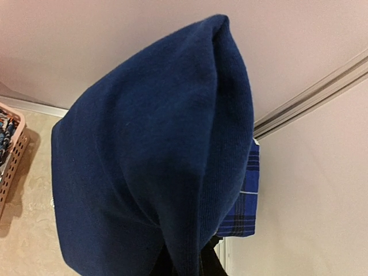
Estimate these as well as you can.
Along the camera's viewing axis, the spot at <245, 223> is 12.2 in out.
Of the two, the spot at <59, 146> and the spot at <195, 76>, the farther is the spot at <59, 146>.
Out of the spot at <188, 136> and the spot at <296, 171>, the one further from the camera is the spot at <296, 171>.
